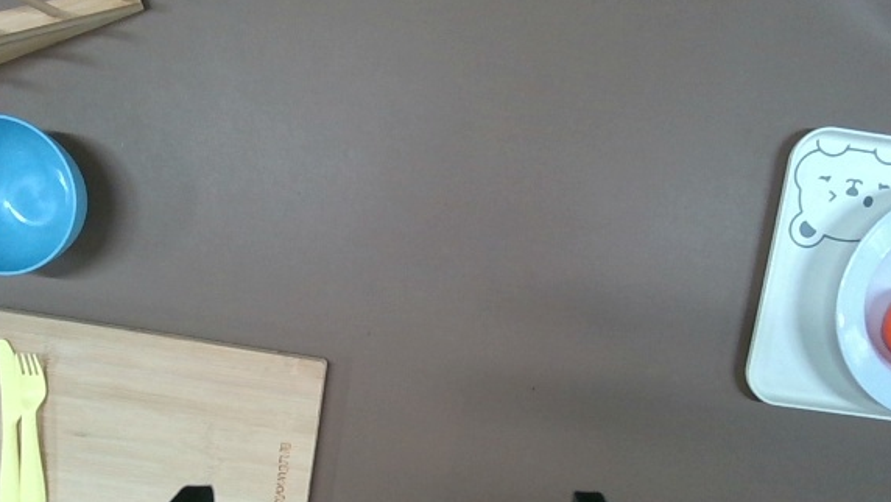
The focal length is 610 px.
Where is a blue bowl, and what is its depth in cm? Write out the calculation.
Location: (7, 189)
Opposite edges: (7, 116), (7, 275)
Size in the image = 275 - 116 = 159 px
Real size ≈ 13.6 cm
Distance from the camera = focal length × real size / size in the image = 610 × 13.6 / 159 = 52.2 cm
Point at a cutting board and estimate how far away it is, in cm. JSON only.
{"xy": [148, 415], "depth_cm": 57.1}
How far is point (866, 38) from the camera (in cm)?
55.4
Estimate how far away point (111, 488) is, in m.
0.581
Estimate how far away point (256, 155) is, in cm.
55.9
